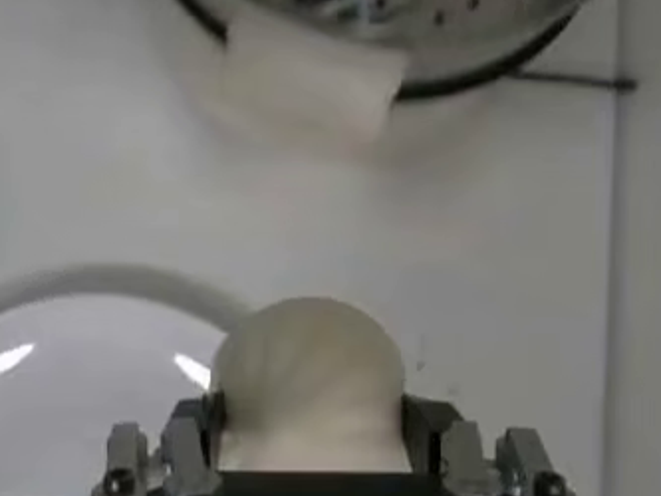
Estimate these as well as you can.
Input: Camera-wise, the spot at [489, 48] or the plate at [18, 425], which is closer?
Output: The nearer one is the spot at [489, 48].
Input: Report the depth value at the spot at [231, 80]. Round it.
Output: About 31 centimeters from the camera.
Input: i need the depth for the spot at [60, 181]
Round it.
Output: The depth is 47 centimeters.
Input: How far back is the spot at [614, 151] relative to the spot at [342, 110], as seen by the camera? Round it.
Output: 24 centimeters more distance.
Input: What depth does the camera see the spot at [177, 177] at? Round it.
Output: It's 48 centimeters away.
